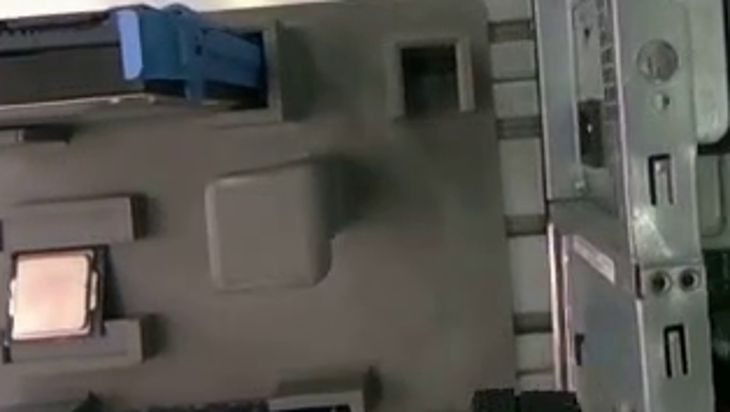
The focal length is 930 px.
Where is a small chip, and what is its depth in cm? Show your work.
Location: (54, 287)
Endpoints: (10, 297), (99, 293)
Size in pixels = √((99 − 10)² + (297 − 293)²) = 89 px
Physical size ≈ 3.4 cm
Distance = focal length × physical size / size in pixels = 930 × 3.4 / 89 = 35.5 cm
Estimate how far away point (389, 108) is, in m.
0.34
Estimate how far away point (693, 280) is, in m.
0.21
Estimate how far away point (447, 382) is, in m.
0.37
